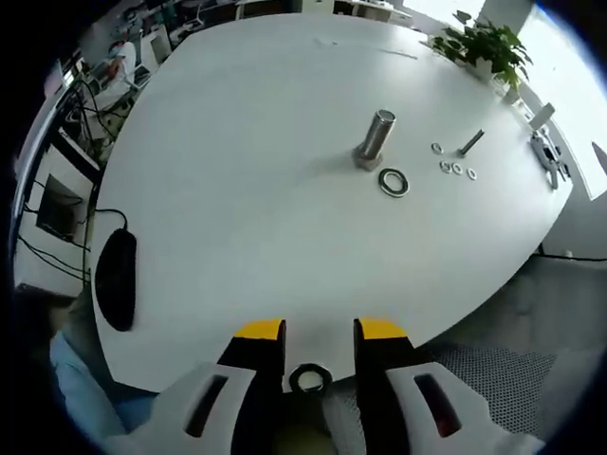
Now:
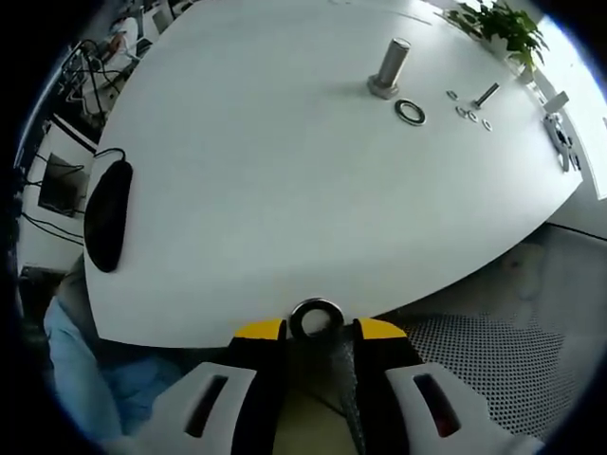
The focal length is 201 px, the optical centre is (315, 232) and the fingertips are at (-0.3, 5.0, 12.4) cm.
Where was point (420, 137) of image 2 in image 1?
[403, 207]
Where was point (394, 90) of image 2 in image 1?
[378, 160]
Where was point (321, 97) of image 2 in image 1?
[306, 176]
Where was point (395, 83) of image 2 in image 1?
[379, 154]
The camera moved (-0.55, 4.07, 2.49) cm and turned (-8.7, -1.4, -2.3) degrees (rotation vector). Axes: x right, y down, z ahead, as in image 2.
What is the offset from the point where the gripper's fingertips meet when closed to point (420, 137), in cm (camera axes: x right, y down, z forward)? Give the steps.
Match in image 1: (403, 207)
Lens distortion: too large to triangulate
Estimated depth ≈ 15.2 cm
Right of the camera ≈ 9.7 cm
Down from the camera ≈ -8.7 cm
From the fingertips = (right, down, depth) - fingertips = (9.7, -8.7, 15.2) - (-0.3, 5.0, 12.4) = (10.0, -13.7, 2.8) cm
Between the fingers? no
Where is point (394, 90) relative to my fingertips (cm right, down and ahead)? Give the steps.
Match in image 1: (378, 160)
Lens distortion: too large to triangulate
Estimated depth ≈ 14.8 cm
Right of the camera ≈ 7.6 cm
Down from the camera ≈ -13.8 cm
From the fingertips = (right, down, depth) - fingertips = (7.6, -13.8, 14.8) - (-0.3, 5.0, 12.4) = (7.9, -18.8, 2.4) cm
Between the fingers? no
